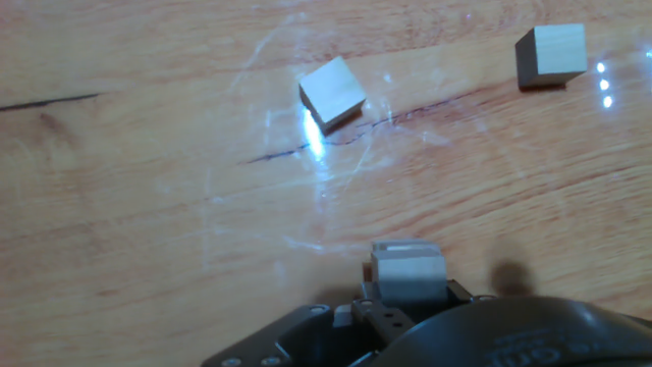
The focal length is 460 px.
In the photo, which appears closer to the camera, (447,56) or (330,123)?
(330,123)

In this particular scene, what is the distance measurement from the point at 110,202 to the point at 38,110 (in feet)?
0.25

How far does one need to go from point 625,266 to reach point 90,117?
0.36 metres

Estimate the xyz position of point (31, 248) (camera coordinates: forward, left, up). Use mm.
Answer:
(296, 193, -40)

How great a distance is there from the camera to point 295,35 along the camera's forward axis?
11.98 inches

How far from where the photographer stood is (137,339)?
29.5 centimetres

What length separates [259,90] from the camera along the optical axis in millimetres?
303

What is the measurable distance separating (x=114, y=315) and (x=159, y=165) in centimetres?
10.0

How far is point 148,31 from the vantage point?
303 mm

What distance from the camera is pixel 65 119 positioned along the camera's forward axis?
30.0cm

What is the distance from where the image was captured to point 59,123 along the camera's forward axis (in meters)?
0.30

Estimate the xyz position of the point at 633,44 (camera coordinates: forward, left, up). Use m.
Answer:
(0.308, -0.201, 0.094)

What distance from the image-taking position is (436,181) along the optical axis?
11.91 inches

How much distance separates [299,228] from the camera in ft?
0.98

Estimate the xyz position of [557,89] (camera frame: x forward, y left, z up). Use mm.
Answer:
(306, -149, 64)

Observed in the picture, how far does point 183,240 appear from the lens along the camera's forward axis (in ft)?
0.98

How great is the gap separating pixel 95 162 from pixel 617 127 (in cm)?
34.3

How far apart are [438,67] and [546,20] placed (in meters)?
0.08

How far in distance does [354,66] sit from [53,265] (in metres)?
0.23
